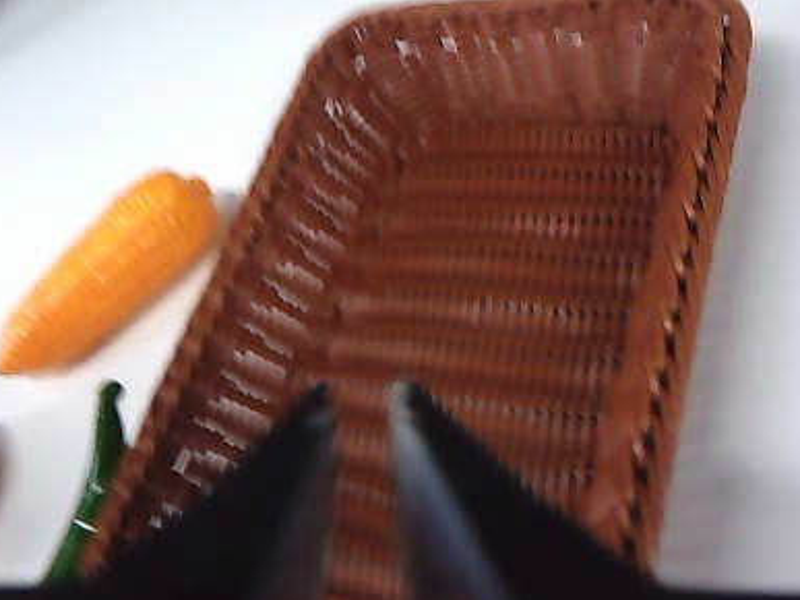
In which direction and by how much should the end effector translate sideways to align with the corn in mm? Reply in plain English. 120 millimeters left, approximately.
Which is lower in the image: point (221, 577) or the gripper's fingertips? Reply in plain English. Point (221, 577) is lower in the image.
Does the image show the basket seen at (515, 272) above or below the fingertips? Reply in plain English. In the image, the basket seen at (515, 272) is above the fingertips.
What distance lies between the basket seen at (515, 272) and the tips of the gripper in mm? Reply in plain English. Approximately 264 millimeters.
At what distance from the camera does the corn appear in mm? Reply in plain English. Roughly 444 millimeters from the viewpoint.
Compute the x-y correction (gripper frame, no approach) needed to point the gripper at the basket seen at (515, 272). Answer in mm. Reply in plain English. It's 63 millimeters right and 86 millimeters down in the gripper's frame.
